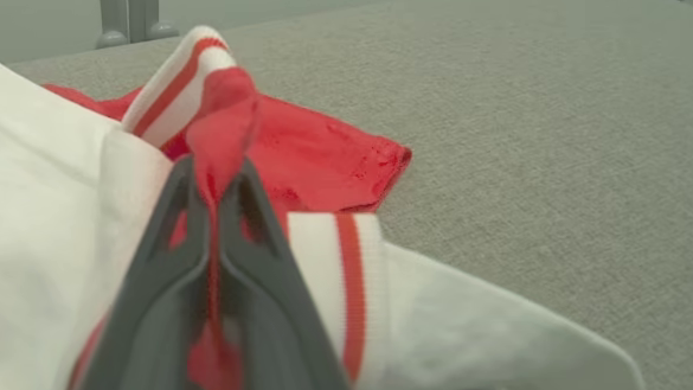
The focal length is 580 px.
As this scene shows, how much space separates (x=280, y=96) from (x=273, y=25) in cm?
12.3

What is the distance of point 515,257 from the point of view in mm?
264

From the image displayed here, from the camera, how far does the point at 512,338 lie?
0.120 metres

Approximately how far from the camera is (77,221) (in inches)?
6.19

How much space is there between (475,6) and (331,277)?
0.448m

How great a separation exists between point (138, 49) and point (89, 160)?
0.246m

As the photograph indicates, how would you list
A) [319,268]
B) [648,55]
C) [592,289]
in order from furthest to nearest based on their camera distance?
[648,55]
[592,289]
[319,268]

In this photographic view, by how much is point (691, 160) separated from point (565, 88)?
7.8 cm

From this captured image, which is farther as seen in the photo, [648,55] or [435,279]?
[648,55]

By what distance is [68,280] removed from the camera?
152 mm

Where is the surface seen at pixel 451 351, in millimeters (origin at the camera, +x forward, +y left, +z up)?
(117, -18, -28)

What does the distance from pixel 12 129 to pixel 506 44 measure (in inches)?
14.32

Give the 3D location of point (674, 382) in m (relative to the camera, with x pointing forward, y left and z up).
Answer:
(0.237, -0.110, -0.063)

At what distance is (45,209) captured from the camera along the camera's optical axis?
0.509 ft

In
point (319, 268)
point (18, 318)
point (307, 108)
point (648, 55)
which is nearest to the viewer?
point (319, 268)

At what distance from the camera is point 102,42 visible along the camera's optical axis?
645 mm

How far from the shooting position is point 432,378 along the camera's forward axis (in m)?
0.118

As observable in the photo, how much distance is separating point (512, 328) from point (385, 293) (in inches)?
1.07

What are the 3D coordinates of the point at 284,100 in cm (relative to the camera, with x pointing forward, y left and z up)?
(33.1, 3.4, 5.4)

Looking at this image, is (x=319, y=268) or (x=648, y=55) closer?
(x=319, y=268)

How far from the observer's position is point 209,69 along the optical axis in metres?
0.123

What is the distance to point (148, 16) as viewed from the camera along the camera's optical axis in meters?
0.670
